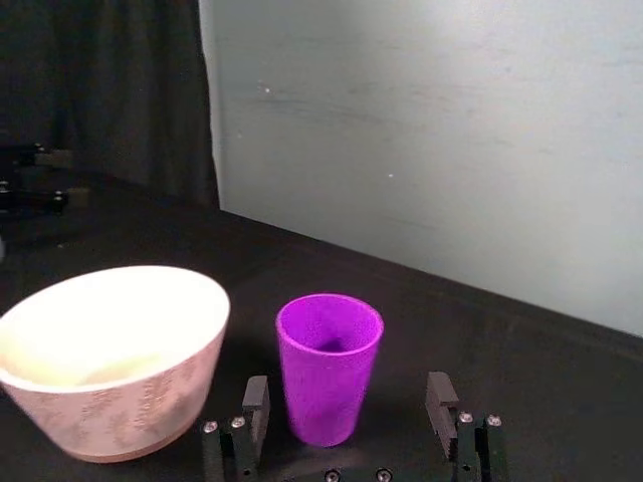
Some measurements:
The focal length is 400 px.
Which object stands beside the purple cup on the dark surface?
A bowl
How much further away from here is the spot at pixel <265, 280> than the bowl at pixel <112, 351>?
16.0 cm
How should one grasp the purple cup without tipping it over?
Close the jaws evenly and gently around the sides of the cup before lifting it straight up.
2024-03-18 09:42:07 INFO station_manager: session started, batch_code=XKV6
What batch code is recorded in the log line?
The recorded batch code is XKV6.
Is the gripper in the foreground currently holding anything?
No, its jaws are open and it does not appear to be holding anything.
